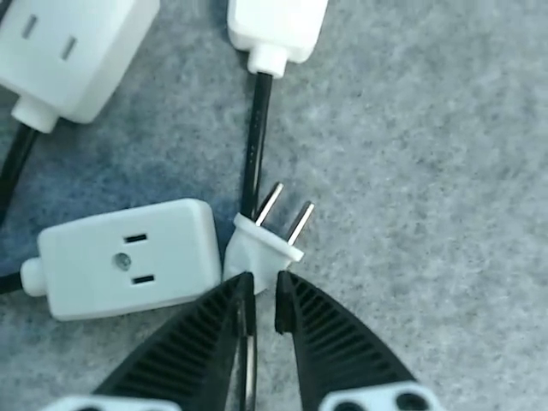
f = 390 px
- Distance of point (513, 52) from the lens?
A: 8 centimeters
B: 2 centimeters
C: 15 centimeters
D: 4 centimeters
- C: 15 centimeters
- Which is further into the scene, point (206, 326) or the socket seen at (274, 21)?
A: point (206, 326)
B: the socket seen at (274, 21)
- B: the socket seen at (274, 21)
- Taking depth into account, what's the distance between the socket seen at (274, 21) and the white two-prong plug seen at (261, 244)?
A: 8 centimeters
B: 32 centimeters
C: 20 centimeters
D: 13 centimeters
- A: 8 centimeters
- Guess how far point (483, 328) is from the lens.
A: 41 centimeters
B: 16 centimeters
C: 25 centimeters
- B: 16 centimeters
